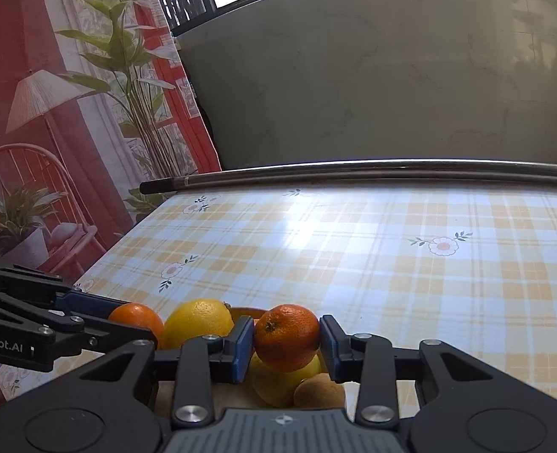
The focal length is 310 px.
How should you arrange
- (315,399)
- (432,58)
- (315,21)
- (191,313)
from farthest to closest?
(315,21)
(432,58)
(191,313)
(315,399)

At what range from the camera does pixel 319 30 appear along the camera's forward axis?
3.942 ft

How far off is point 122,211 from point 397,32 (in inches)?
48.38

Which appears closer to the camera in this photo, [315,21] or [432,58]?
[432,58]

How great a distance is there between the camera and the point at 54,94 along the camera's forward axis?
25.01 inches

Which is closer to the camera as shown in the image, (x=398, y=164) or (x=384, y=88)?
(x=398, y=164)

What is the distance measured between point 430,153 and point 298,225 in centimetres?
117.6

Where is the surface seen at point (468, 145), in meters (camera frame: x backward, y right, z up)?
(-1.195, 0.842, 0.370)

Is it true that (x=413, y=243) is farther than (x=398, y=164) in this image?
No

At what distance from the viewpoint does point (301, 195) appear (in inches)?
18.28

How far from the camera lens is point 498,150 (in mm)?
1131

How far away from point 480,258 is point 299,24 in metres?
1.35

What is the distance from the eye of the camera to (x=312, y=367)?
0.583 feet

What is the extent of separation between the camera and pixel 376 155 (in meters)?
1.44

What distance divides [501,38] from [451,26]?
217mm

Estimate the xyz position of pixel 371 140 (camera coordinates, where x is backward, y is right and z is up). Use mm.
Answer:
(-1409, 433, 406)

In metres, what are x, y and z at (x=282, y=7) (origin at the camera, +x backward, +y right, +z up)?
(-1.196, 0.013, 1.002)

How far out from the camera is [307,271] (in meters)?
0.32

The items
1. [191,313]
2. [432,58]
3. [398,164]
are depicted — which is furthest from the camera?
[432,58]

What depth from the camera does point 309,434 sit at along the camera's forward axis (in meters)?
0.05

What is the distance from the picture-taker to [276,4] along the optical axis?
1194mm

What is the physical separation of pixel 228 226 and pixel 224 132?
1424 millimetres

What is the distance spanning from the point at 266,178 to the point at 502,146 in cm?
119.0
